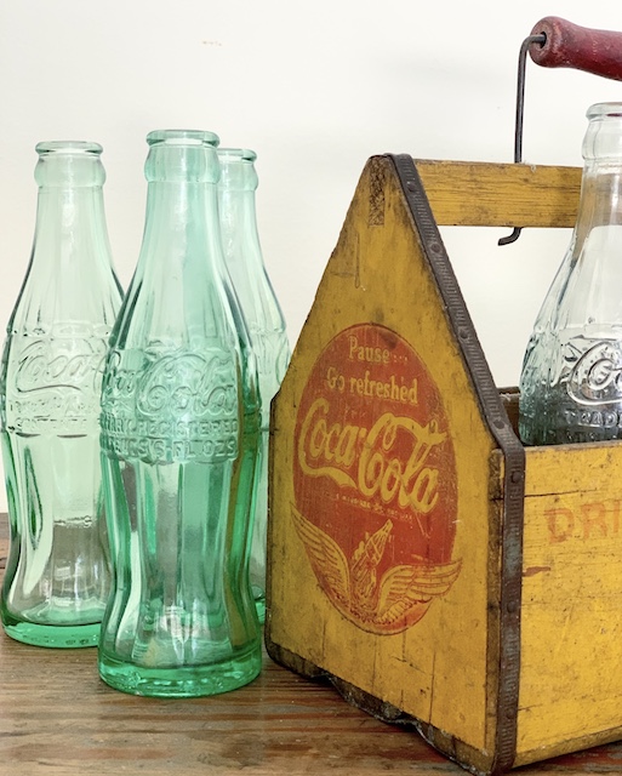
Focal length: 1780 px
(1) Tell me the actual length of the clear glass bottle @ [181, 445].
Solution: 199 mm
(2) The clear glass bottle @ [181, 445]: how wide?
Solution: 53 mm
(3) What is the length of the peaked crate end panel at its widest or tallest, whichever is longer?
Solution: 188 mm
(4) Based on this photo, what's the distance between the clear glass bottle @ [181, 445] and the peaked crate end panel @ [388, 481]?
Solution: 74 mm
